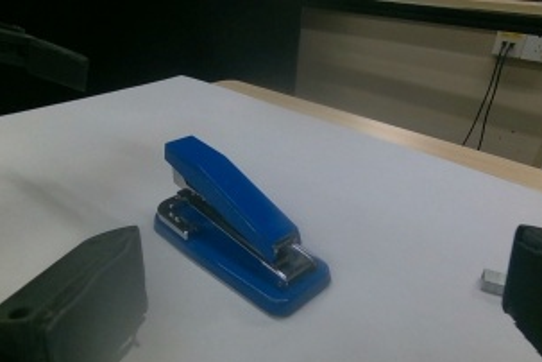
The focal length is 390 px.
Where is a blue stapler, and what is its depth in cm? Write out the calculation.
Position in the image: (219, 219)
Endpoints: (201, 264), (264, 196)
Size in pixels = sqrt((264 - 201)**2 + (264 - 196)**2) = 93 px
Physical size ~ 5.9 cm
Distance from the camera = focal length * physical size / size in pixels = 390 * 5.9 / 93 = 24.7 cm
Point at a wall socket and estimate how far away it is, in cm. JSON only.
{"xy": [533, 49], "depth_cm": 118.5}
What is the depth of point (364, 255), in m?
0.264
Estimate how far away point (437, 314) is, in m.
0.221
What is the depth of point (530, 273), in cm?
7.9
